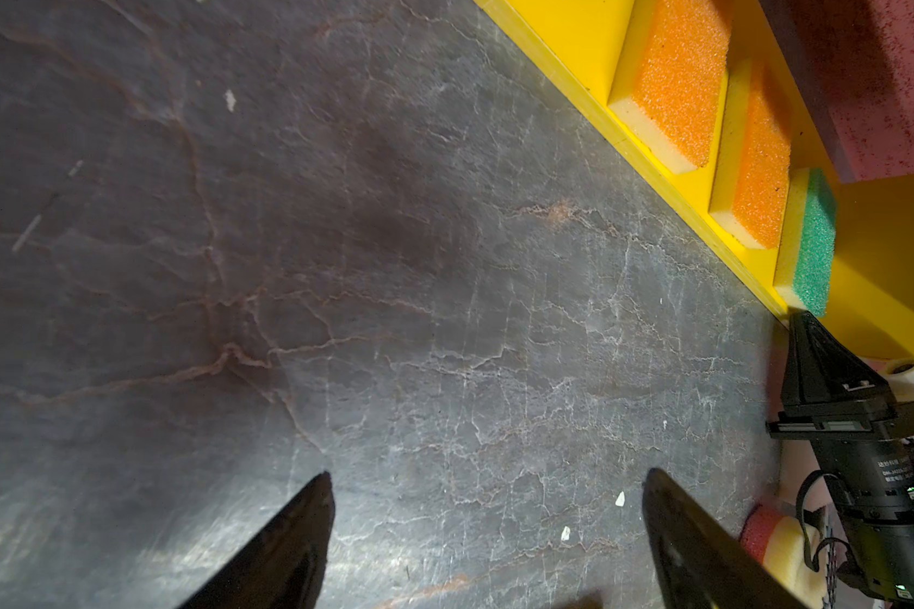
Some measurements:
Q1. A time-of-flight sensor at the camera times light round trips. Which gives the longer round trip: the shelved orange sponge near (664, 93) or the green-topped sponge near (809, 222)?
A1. the green-topped sponge

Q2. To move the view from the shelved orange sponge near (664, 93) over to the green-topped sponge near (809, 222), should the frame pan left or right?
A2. right

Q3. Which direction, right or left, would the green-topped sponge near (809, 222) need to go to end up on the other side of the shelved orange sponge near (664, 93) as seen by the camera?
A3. left

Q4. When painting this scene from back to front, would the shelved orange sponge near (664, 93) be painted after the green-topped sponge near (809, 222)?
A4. yes

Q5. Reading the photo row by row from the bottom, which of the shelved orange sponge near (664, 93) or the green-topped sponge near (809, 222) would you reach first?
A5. the green-topped sponge

